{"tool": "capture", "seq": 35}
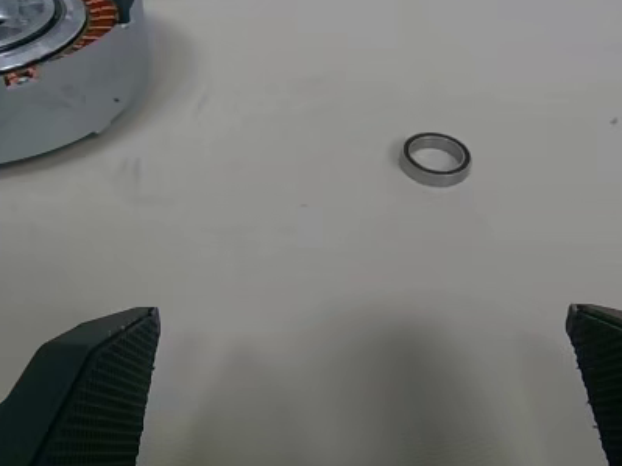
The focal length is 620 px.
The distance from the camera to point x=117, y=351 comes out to 0.081 metres.
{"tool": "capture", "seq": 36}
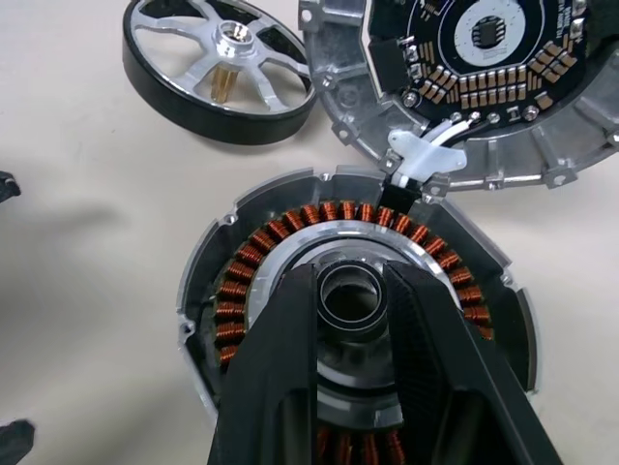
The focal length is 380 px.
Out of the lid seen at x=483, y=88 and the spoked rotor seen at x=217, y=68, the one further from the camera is the spoked rotor.
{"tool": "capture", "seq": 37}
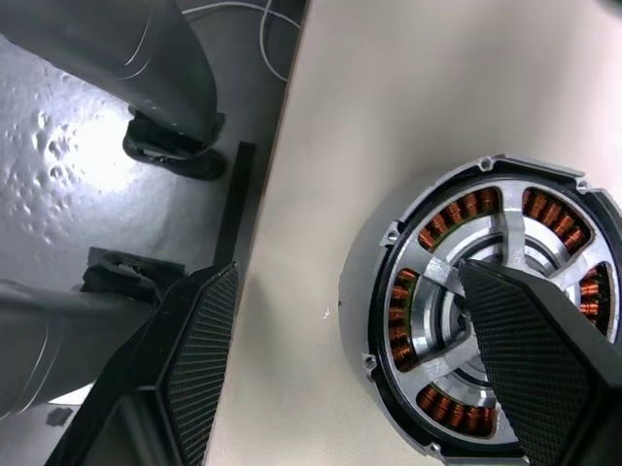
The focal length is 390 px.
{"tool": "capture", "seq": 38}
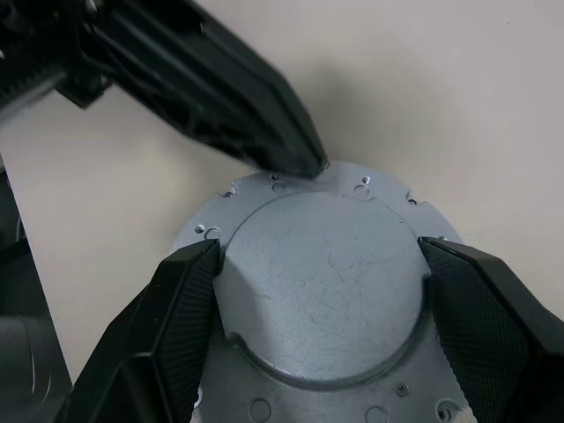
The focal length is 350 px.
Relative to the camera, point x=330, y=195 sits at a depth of 0.102 metres.
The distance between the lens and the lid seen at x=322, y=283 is 0.089 metres.
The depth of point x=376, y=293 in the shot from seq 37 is 0.107 metres.
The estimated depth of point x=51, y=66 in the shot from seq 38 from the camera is 0.090 metres.
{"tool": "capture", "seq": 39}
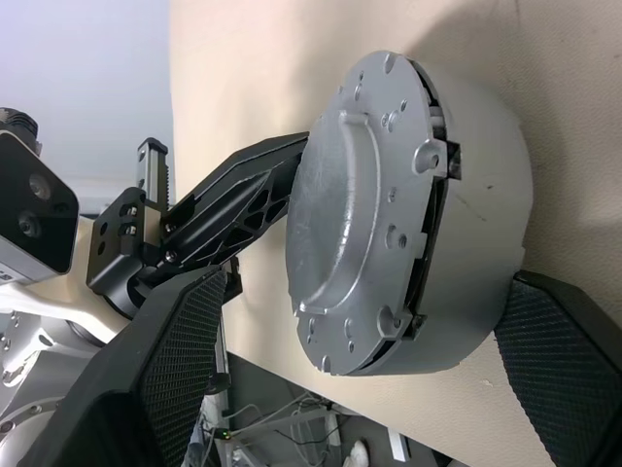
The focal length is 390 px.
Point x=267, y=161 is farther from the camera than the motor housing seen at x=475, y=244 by 0.051 metres.
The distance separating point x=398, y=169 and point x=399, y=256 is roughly 0.019 metres.
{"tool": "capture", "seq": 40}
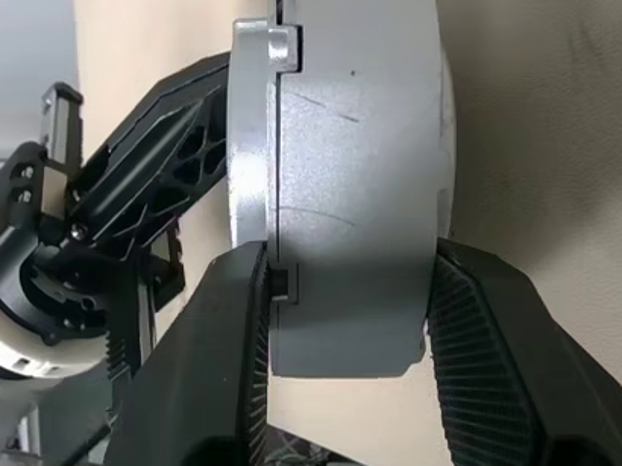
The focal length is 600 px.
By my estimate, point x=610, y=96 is 0.113 metres from the camera.
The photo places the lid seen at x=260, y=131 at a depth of 0.089 metres.
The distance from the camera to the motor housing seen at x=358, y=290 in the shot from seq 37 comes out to 0.118 metres.
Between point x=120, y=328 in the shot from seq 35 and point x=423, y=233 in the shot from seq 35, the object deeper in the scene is point x=423, y=233 in the shot from seq 35.
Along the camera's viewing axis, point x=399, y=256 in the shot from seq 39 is 0.078 metres out.
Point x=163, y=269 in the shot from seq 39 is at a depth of 0.144 metres.
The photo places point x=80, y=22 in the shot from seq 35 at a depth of 0.188 metres.
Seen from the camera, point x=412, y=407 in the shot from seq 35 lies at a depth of 0.129 metres.
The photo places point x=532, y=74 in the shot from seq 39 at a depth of 0.095 metres.
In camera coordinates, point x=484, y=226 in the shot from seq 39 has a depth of 0.076 metres.
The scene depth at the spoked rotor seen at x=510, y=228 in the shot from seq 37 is 0.100 metres.
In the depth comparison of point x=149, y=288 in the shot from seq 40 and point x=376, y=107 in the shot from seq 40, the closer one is point x=376, y=107 in the shot from seq 40.
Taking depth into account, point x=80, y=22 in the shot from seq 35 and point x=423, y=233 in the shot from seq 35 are 0.121 metres apart.
